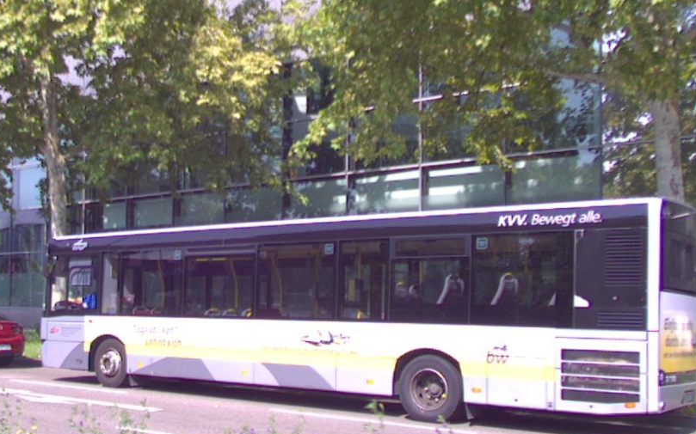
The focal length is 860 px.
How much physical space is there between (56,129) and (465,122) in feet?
34.6

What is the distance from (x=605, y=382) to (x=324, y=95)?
9.07m

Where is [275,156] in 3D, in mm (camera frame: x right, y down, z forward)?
(-2133, -1685, 24987)

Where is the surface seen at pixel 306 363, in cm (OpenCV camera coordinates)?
(-60, 201, 1207)

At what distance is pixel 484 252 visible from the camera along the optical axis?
1339 cm

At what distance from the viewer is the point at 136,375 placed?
13966 millimetres

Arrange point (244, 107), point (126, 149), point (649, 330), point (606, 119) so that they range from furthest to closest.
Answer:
point (606, 119)
point (244, 107)
point (126, 149)
point (649, 330)

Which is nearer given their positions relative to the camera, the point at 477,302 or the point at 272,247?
the point at 477,302

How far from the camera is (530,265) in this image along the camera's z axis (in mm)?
11406

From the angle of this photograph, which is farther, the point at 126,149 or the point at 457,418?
the point at 126,149

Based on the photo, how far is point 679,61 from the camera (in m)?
13.1

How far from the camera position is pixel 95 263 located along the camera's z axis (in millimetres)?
14897

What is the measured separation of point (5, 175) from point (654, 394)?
2117 cm

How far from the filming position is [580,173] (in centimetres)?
3767

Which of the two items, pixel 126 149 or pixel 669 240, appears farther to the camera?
pixel 126 149

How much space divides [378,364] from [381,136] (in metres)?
5.40

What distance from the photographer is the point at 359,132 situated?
54.2ft

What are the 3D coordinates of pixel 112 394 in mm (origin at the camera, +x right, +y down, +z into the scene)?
(-3755, 2764, 13222)

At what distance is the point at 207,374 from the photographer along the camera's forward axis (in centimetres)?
1295

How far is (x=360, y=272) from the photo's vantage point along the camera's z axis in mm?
12395

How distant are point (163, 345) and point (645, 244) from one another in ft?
23.9

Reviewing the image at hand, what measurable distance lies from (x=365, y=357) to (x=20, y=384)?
22.6 ft

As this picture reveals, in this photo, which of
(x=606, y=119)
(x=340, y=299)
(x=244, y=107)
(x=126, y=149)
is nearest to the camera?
(x=340, y=299)
